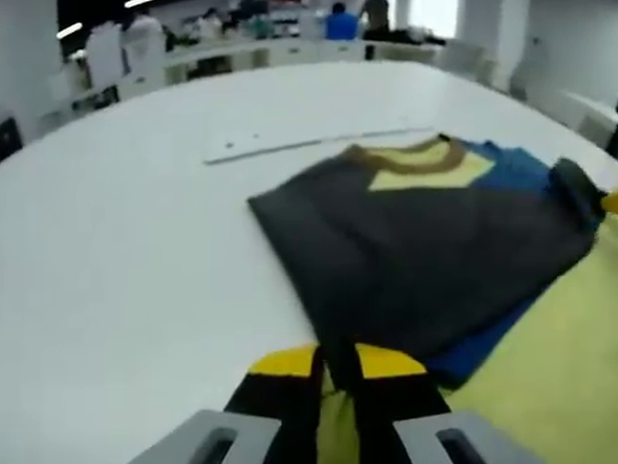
Of the brown collar near column 409, row 159 and the spot at column 199, row 70, which is a longer way from the camera?
(A) the brown collar near column 409, row 159
(B) the spot at column 199, row 70
B
Could you estimate how far the T-shirt near column 429, row 247 is from the camera?
(A) 46 millimetres
(B) 108 millimetres
(C) 71 millimetres
(D) 164 millimetres
D
distance camera the spot at column 354, row 38
(A) 3767 millimetres
(B) 2039 millimetres
B
camera to the spot at column 453, row 383 distance pls
(A) 215 millimetres
(B) 102 millimetres
B
Checking: how far is the spot at column 303, row 254 from my camera right now?
(A) 82 millimetres
(B) 165 millimetres
B
